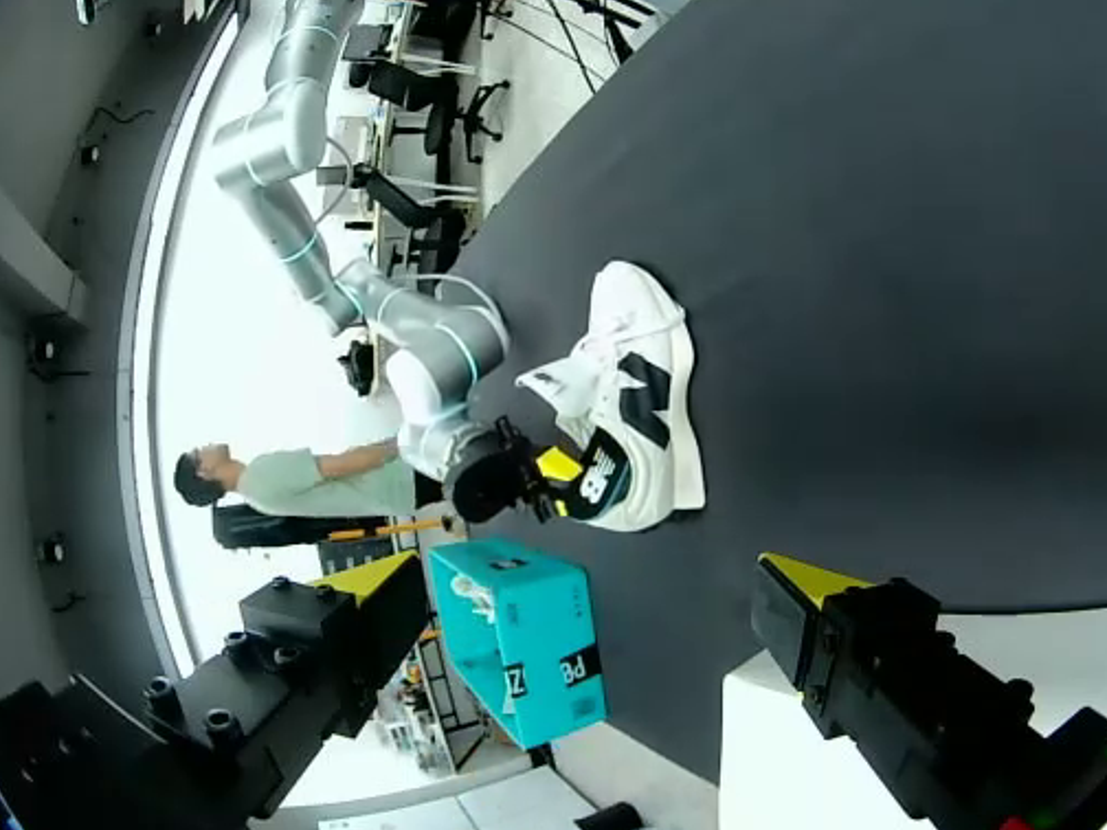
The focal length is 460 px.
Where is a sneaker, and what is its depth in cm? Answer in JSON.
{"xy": [618, 396], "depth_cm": 44.6}
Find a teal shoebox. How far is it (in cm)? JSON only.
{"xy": [530, 662], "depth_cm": 58.7}
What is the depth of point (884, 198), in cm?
28.5
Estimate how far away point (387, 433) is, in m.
3.189
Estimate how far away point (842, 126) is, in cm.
30.3
